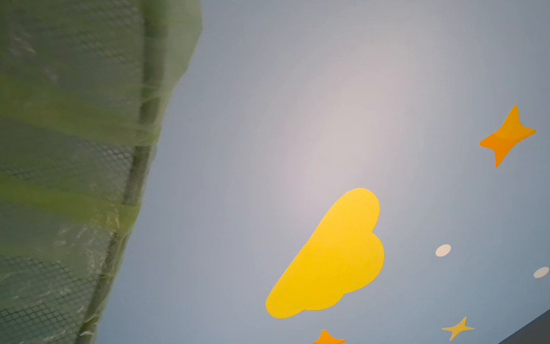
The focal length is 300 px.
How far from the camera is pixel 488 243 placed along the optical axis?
41.0 cm

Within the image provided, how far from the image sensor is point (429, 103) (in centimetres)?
32.0

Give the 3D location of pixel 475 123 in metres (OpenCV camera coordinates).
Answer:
(0.213, -0.045, 0.333)

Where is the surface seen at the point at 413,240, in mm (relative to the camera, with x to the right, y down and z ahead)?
(186, 88, 398)

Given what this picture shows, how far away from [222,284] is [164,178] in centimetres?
17.0

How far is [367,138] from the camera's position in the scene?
33.2 cm

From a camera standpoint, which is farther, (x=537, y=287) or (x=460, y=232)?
(x=537, y=287)

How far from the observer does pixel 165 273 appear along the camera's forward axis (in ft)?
1.32

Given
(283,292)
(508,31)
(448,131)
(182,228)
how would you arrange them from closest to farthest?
(508,31)
(448,131)
(182,228)
(283,292)

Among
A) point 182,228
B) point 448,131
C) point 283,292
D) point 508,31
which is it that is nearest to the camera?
point 508,31

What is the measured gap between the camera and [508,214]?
0.39 m

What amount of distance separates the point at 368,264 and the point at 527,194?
20.9 cm

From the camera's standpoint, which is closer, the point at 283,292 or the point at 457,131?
the point at 457,131

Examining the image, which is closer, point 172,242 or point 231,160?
point 231,160

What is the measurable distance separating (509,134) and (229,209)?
0.32m

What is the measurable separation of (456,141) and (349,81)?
14.1 cm

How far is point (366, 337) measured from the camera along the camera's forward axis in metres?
0.49

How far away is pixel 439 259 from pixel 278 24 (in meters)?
0.35

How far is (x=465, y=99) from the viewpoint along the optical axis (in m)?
0.32

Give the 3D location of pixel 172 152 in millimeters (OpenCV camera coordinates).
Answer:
(-110, -17, 329)

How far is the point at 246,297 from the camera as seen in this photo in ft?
1.41

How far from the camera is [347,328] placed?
47.7 centimetres

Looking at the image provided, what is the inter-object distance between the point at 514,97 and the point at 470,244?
0.19 meters
